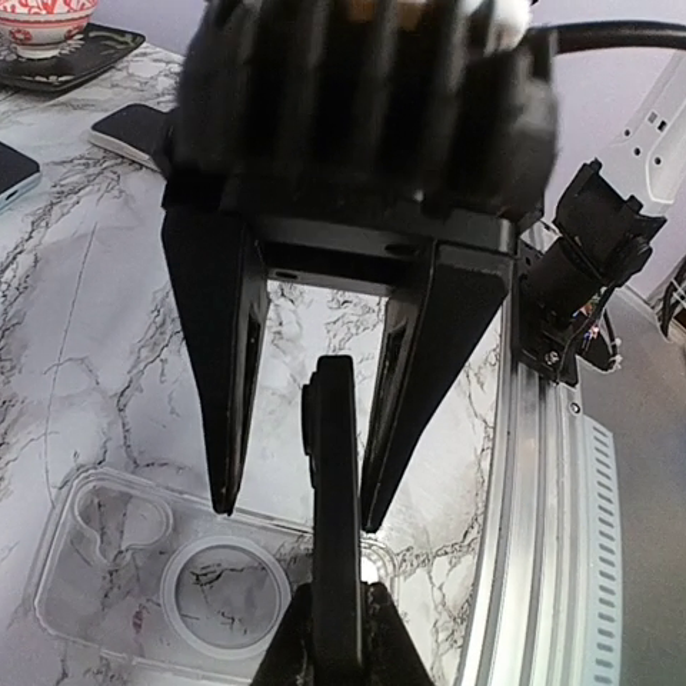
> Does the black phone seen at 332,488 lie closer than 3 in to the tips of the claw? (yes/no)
yes
